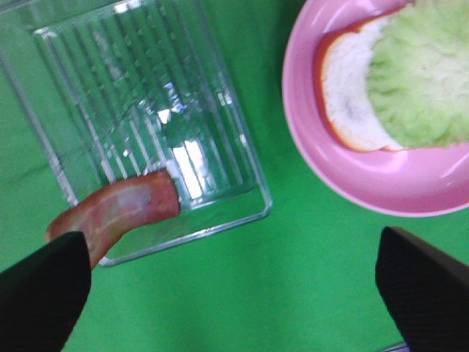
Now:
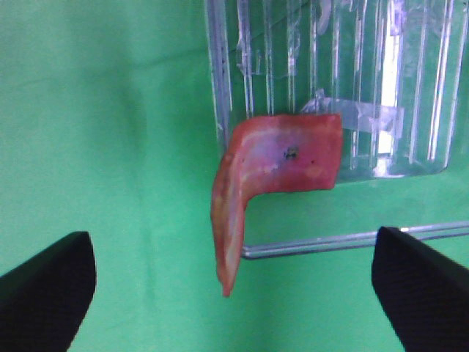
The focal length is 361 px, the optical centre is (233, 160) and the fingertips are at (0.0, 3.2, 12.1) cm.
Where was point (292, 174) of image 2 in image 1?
[151, 212]
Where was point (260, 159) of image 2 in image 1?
[125, 207]
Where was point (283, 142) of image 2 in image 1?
[139, 194]
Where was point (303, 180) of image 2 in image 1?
[159, 214]
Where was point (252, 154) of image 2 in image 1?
[118, 205]
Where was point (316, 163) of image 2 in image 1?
[162, 202]
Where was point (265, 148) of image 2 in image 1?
[128, 199]
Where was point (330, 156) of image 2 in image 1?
[169, 196]
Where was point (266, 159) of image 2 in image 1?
[130, 206]
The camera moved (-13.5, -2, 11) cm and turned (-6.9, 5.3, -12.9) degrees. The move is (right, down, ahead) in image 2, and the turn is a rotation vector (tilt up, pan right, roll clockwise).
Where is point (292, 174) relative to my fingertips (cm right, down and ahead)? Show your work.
Match in image 1: (151, 212)
Lens distortion: small
Without the rotation = (151, 212) rotated by (6.9, -5.3, 12.9) degrees = (111, 146)
Disparity in x = 111 - 292 = -181 px
Pixels from centre = 111 - 233 = -122 px
Depth = (focal length × move right - pixels from centre × move ahead) / disparity = (361 × (-13.5) - (-122) × 11) / (-181) = (-4873.5 - (-1342)) / (-181) = -3531.5 / (-181) = 19.5 cm
Right of the camera = (x - centre x) × depth / focal length = (292 - 233) × 19.5 / 361 = 3.2 cm
Down from the camera = (y - centre y) × depth / focal length = (174 - 160) × 19.5 / 361 = 0.8 cm
From the fingertips = (right, down, depth) - fingertips = (3.2, 0.8, 19.5) - (0.0, 3.2, 12.1) = (3.2, -2.4, 7.4) cm
Between the fingers? no
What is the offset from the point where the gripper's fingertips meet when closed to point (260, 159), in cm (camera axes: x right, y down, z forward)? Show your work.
Match in image 1: (125, 207)
Lens distortion: small
Without the rotation = (125, 207) rotated by (6.9, -5.3, 12.9) degrees = (85, 135)
Disparity in x = 85 - 260 = -175 px
Pixels from centre = 85 - 233 = -148 px
Depth = (focal length × move right - pixels from centre × move ahead) / disparity = (361 × (-13.5) - (-148) × 11) / (-175) = (-4873.5 - (-1628)) / (-175) = -3245.5 / (-175) = 18.5 cm
Right of the camera = (x - centre x) × depth / focal length = (260 - 233) × 18.5 / 361 = 1.4 cm
Down from the camera = (y - centre y) × depth / focal length = (159 - 160) × 18.5 / 361 = -0.1 cm
From the fingertips = (right, down, depth) - fingertips = (1.4, -0.1, 18.5) - (0.0, 3.2, 12.1) = (1.4, -3.3, 6.4) cm
Between the fingers? no
